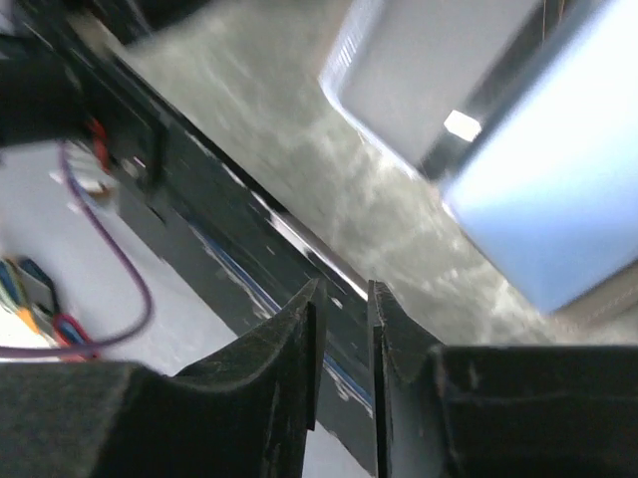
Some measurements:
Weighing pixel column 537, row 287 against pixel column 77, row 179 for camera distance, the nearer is pixel column 537, row 287.
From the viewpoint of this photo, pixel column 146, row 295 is 399 mm away.
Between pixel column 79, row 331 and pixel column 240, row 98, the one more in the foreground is pixel column 240, row 98.
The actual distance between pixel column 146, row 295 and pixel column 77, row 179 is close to 123 mm.
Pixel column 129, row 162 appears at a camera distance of 329 mm.
